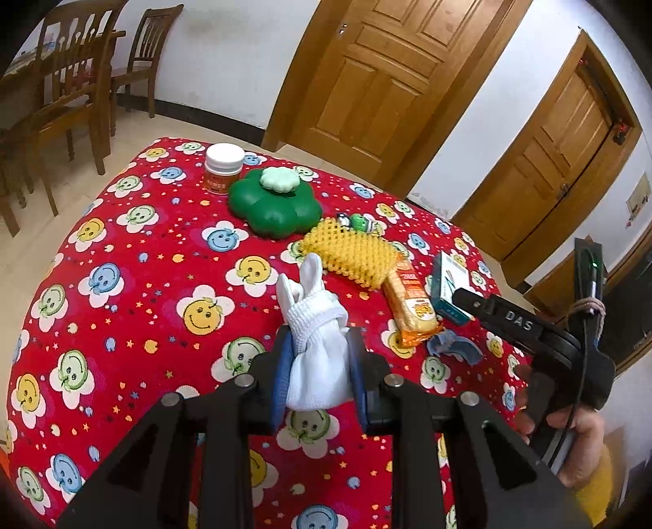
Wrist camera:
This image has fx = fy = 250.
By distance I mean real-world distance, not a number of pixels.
A straight line from pixel 202,148 to pixel 498,114 would be 1495 mm long.
Of the pair pixel 126,289 and pixel 452,321, the one farther out is pixel 452,321.
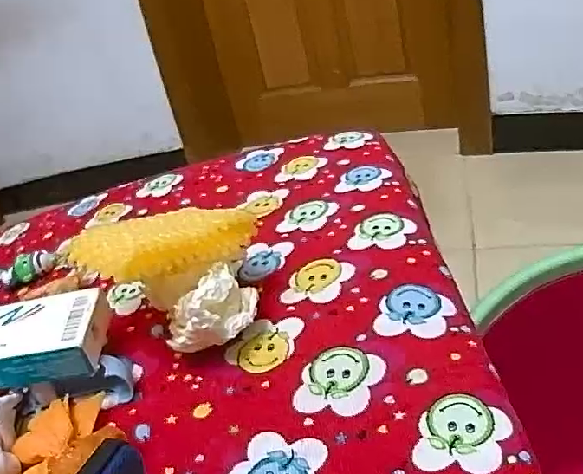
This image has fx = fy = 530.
A straight line from pixel 379,353 to pixel 44,18 would be 1800 mm long.
Of the pair pixel 392,128 and pixel 229,205, the one farther out is pixel 392,128.
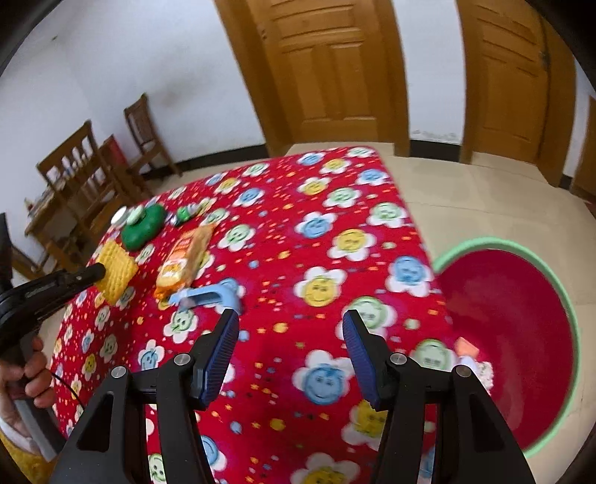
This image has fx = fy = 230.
A straight line from pixel 304,190 to pixel 414,348 would be 215 mm long.
Of the pair pixel 238,431 and pixel 264,291, the one farther out is pixel 264,291.
